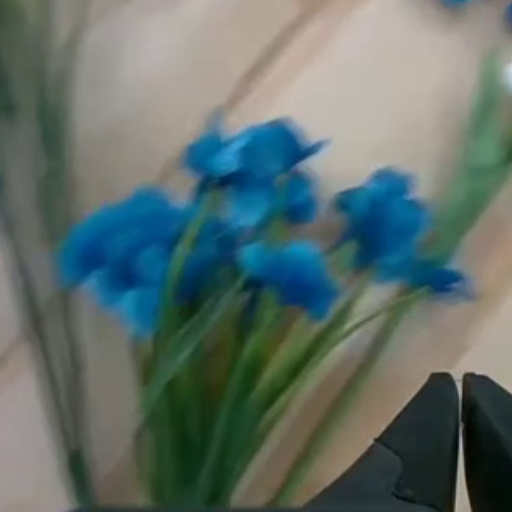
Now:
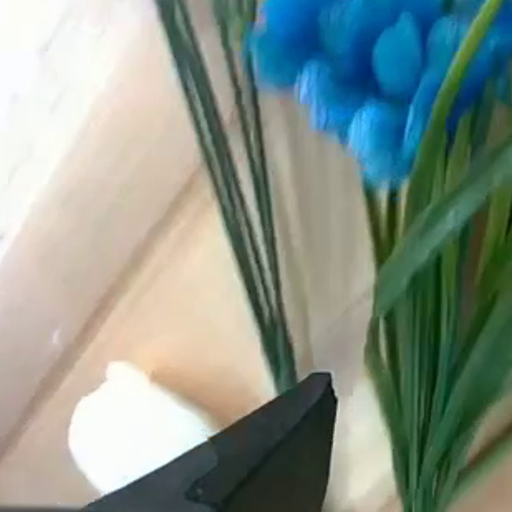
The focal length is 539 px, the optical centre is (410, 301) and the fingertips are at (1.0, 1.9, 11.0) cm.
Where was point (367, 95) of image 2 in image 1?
[132, 284]
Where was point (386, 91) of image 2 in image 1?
[145, 281]
